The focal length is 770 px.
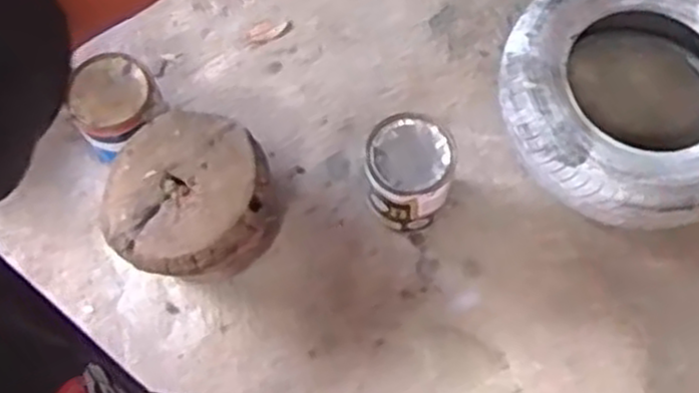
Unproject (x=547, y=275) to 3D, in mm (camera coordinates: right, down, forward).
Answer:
(379, 151, 1465)

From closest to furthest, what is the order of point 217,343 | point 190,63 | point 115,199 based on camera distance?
point 115,199, point 217,343, point 190,63

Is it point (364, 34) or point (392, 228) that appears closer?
point (392, 228)

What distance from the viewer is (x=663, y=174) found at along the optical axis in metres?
1.360

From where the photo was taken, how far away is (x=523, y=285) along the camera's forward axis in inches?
57.45

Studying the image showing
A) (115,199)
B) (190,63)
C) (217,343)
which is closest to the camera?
(115,199)

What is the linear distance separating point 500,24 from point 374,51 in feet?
0.917

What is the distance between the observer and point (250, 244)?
1.348 metres

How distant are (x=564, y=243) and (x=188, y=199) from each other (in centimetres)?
72.0

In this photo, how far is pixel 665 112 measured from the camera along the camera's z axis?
5.134 feet

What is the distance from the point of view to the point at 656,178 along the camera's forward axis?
1.357 m

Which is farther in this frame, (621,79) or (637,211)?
(621,79)

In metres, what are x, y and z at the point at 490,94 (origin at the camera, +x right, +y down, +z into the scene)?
(0.296, -0.213, 1.599)

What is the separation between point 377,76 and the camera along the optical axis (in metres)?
1.635

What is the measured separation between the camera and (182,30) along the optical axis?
5.474ft

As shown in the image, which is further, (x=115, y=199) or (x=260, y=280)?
(x=260, y=280)

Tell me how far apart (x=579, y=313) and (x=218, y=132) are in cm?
74.0

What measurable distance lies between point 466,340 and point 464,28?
67.1cm

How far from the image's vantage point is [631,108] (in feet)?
5.194

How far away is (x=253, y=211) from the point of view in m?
1.313

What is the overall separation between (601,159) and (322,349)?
0.614 m

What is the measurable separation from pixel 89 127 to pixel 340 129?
1.572ft

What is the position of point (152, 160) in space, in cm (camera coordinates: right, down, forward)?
(-32.6, -6.0, 131.7)
